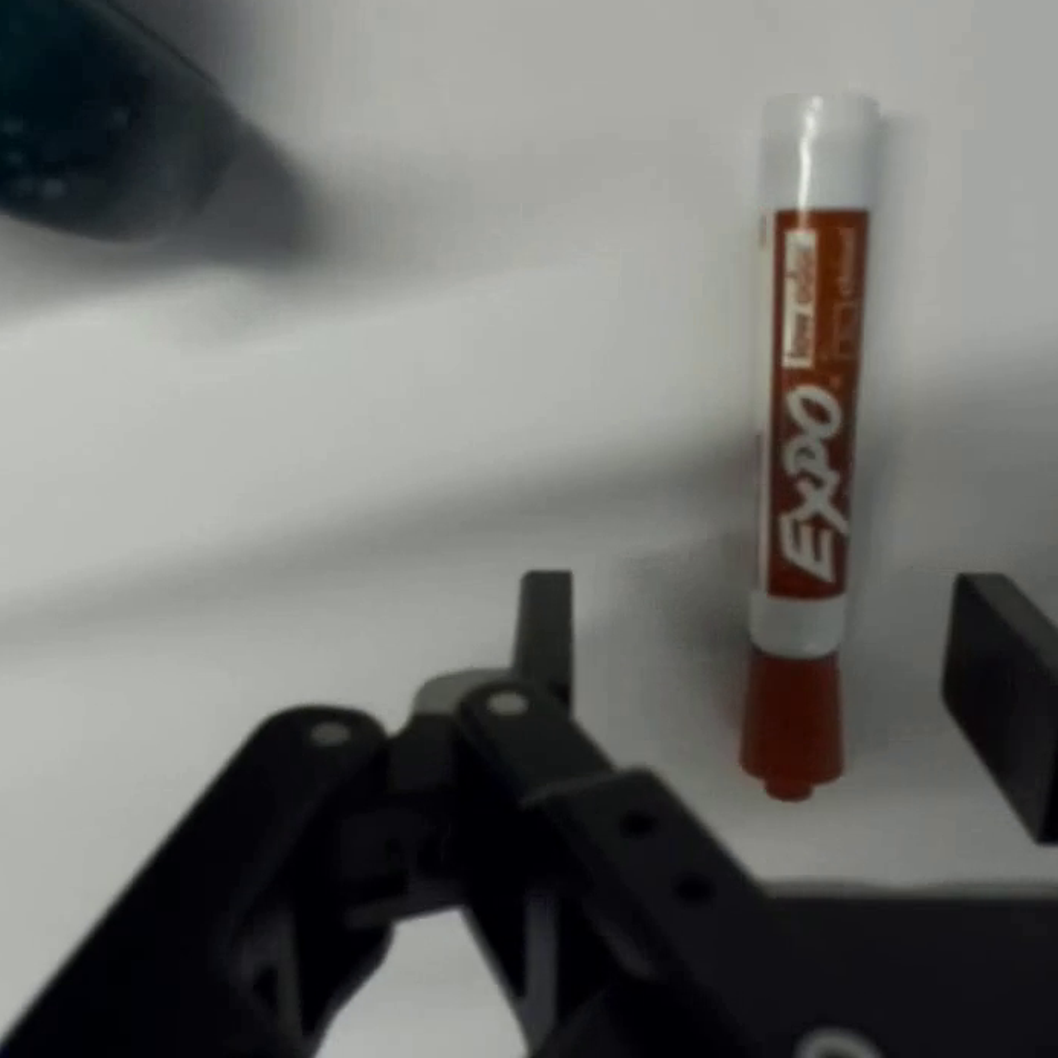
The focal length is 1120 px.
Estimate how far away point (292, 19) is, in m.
0.184
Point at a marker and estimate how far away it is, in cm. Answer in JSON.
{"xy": [822, 129], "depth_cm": 18.8}
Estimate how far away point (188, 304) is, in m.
0.193
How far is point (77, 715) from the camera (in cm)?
20.9
